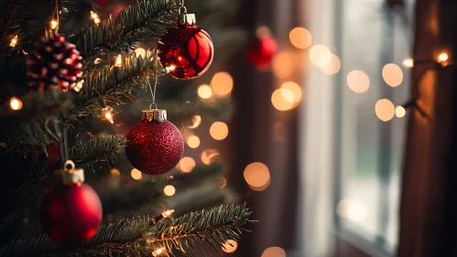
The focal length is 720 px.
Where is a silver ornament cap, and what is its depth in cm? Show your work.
Location: (154, 115)
Endpoints: (141, 115), (166, 115)
Apparent size = 166 − 141 = 25 px
Physical size ≈ 2.7 cm
Depth = focal length × physical size / apparent size = 720 × 2.7 / 25 = 77.8 cm
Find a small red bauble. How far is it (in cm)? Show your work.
Location: (154, 143)
Endpoints: (154, 110), (155, 174)
Apparent size = √((155 − 154)² + (174 − 110)²) = 64 px
Physical size ≈ 6.8 cm
Depth = focal length × physical size / apparent size = 720 × 6.8 / 64 = 76.5 cm
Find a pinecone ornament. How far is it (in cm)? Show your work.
Location: (54, 63)
Endpoints: (30, 85), (74, 45)
Apparent size = √((74 − 30)² + (85 − 45)²) = 59 px
Physical size ≈ 5.7 cm
Depth = focal length × physical size / apparent size = 720 × 5.7 / 59 = 69.6 cm
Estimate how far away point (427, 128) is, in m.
0.984
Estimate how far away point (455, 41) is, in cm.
94.2
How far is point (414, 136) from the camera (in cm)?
101.4
